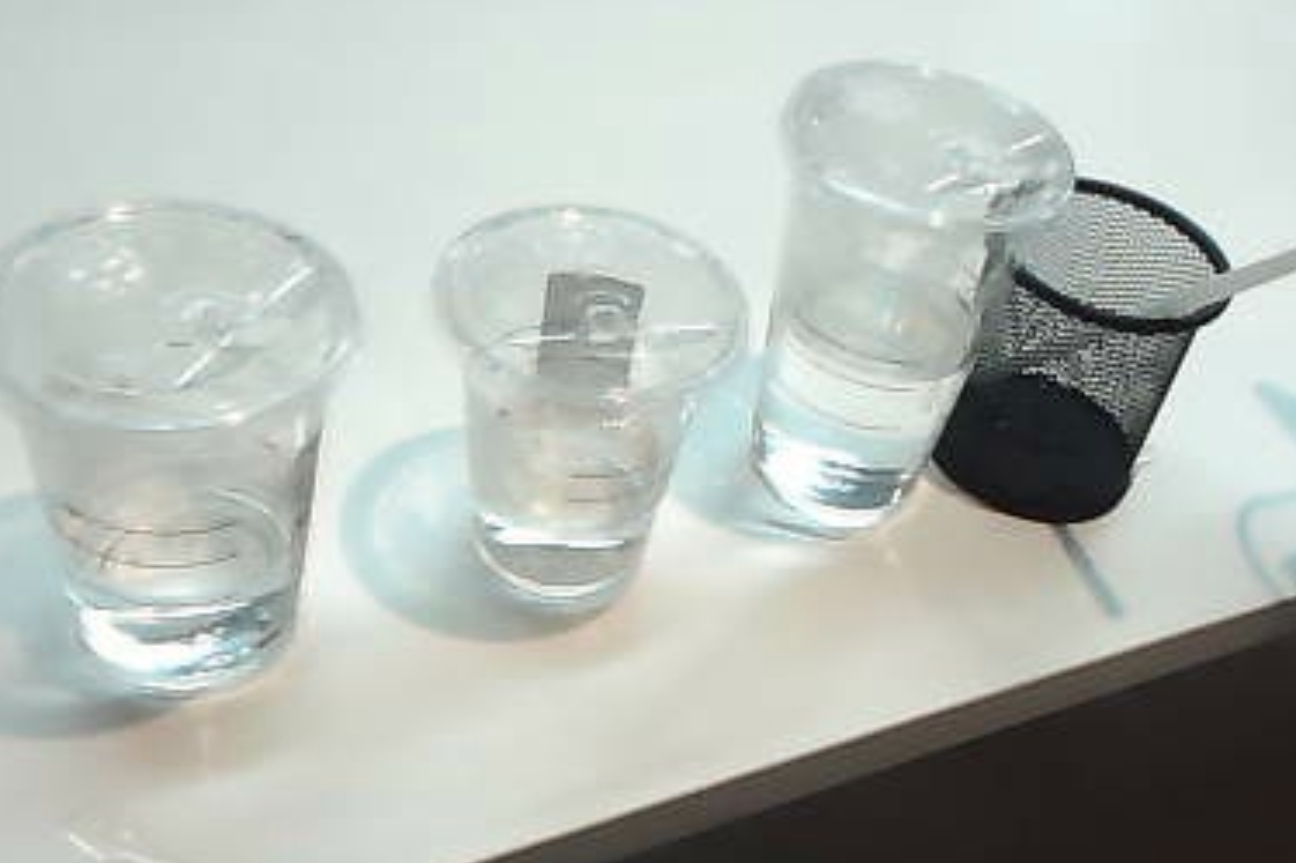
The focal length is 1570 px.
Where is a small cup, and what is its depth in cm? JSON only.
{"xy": [587, 317], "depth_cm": 47.1}
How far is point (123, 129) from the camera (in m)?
0.673
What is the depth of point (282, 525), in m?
0.445
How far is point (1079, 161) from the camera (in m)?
0.807
